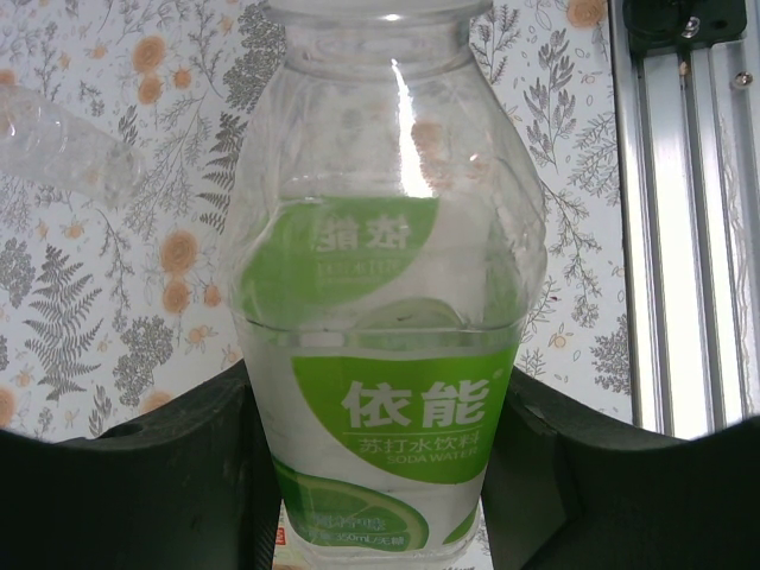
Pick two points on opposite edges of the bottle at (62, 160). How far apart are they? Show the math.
Physical size ≈ 5.9 cm
Opposite edges: (54, 185), (76, 118)
Size in pixels = √((76 - 54)² + (185 - 118)²) = 71 px
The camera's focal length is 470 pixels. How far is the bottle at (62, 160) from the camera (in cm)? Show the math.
Distance = focal length · physical size / size in pixels = 470 · 5.9 / 71 = 39.1 cm
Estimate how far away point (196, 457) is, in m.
0.071
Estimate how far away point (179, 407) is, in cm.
8.4
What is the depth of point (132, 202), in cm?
45.1
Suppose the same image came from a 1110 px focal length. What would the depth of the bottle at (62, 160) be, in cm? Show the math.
Distance = focal length · physical size / size in pixels = 1110 · 5.9 / 71 = 92.2 cm
